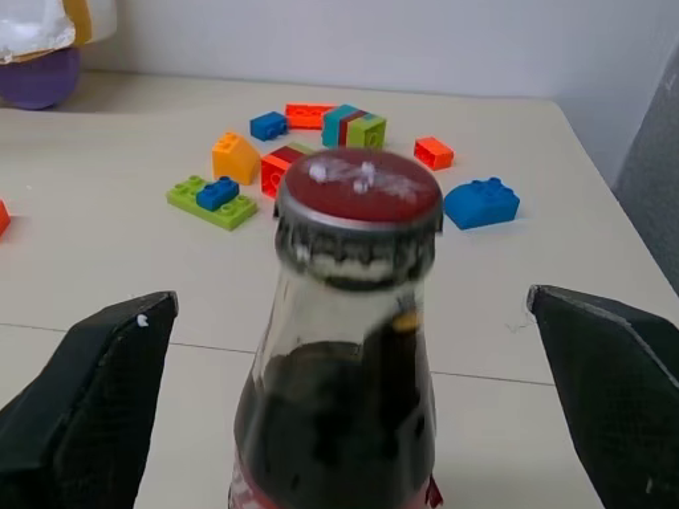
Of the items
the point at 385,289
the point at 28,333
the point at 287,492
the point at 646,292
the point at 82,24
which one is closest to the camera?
the point at 385,289

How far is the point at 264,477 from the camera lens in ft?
0.381

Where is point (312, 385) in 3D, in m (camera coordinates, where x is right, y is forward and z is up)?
(-0.005, 0.103, -0.026)

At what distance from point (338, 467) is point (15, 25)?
514mm

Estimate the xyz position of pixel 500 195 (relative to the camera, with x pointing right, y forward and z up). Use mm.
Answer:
(122, 408, 45)

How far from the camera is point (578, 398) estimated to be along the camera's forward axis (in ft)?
0.286

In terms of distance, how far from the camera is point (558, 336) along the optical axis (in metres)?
0.094

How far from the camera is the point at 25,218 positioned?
36.9 centimetres

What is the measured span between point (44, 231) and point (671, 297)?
43.5 centimetres

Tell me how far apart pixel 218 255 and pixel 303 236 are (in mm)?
278

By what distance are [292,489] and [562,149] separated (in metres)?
0.512

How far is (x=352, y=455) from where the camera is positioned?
0.108 metres

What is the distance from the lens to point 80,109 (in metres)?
0.529

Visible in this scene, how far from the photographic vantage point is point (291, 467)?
11.1cm

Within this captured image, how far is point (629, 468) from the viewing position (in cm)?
7.4

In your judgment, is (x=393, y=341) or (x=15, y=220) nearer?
(x=393, y=341)

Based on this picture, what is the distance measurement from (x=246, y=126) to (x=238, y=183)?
0.486ft

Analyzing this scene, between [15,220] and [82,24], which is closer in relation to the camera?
[15,220]

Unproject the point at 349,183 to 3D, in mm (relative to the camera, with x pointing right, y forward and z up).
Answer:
(2, 91, 12)

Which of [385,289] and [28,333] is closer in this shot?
[385,289]

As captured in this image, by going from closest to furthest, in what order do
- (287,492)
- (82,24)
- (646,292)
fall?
(287,492)
(646,292)
(82,24)

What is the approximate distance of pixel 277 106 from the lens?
1.862ft
